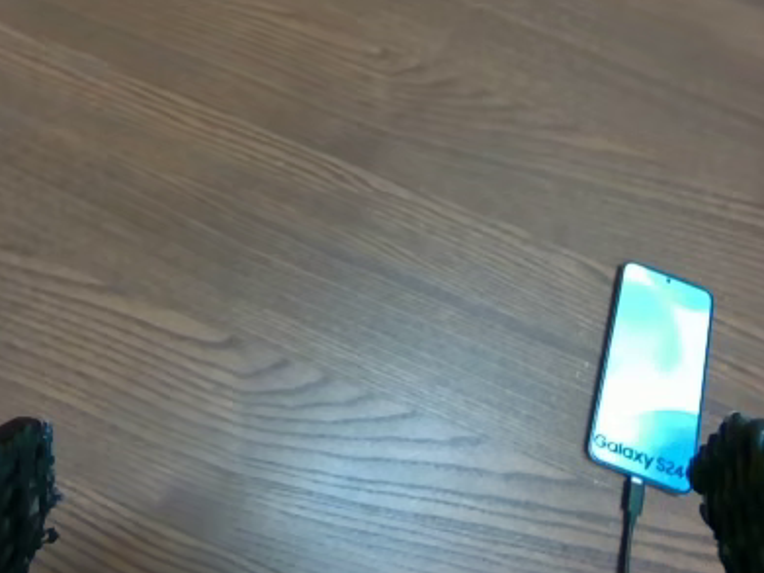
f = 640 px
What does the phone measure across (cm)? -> 7.5cm
